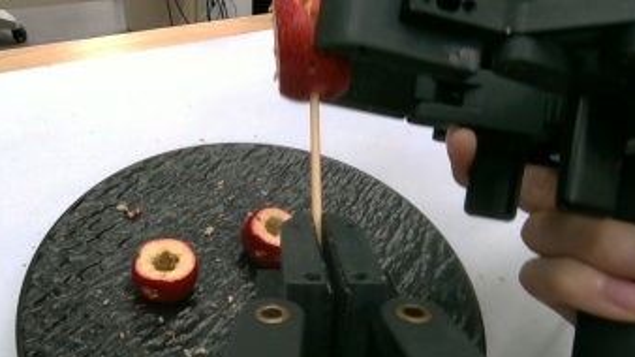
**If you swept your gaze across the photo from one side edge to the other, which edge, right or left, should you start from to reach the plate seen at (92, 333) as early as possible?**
left

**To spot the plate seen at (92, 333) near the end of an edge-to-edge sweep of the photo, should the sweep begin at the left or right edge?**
right

